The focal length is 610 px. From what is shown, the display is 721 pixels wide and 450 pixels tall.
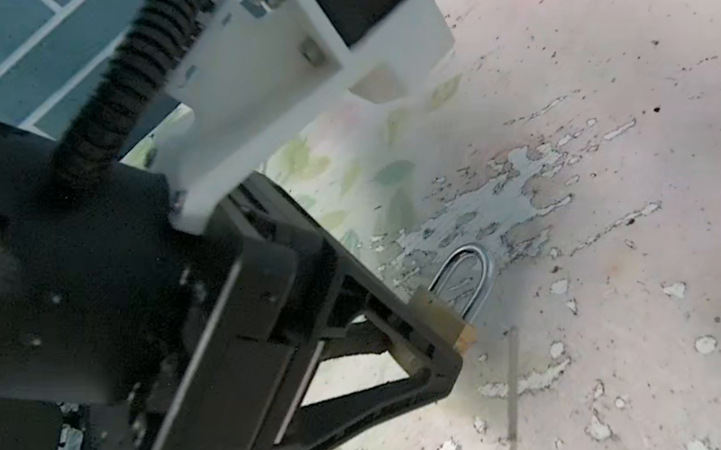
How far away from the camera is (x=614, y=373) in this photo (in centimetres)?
21.5

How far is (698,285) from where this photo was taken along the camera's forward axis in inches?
8.22

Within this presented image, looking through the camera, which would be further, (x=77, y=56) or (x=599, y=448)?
(x=77, y=56)

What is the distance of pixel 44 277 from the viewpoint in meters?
0.147

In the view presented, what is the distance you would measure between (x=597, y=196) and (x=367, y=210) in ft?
0.445

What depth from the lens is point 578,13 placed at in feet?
1.049

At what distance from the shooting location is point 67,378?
15.7 centimetres

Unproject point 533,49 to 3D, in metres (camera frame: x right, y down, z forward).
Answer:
(0.099, -0.093, 0.328)

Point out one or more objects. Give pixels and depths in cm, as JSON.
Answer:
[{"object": "key", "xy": [512, 388], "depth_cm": 24.0}]

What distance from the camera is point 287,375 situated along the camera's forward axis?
6.46 inches

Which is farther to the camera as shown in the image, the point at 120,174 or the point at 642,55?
the point at 642,55

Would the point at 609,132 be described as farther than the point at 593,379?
Yes

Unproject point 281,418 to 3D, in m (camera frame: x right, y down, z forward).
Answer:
(-0.018, 0.046, 0.167)

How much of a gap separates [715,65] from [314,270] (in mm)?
206

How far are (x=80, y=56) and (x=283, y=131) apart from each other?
493 mm

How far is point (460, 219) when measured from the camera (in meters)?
0.301

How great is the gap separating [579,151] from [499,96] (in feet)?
0.223

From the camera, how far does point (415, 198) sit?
1.078 feet
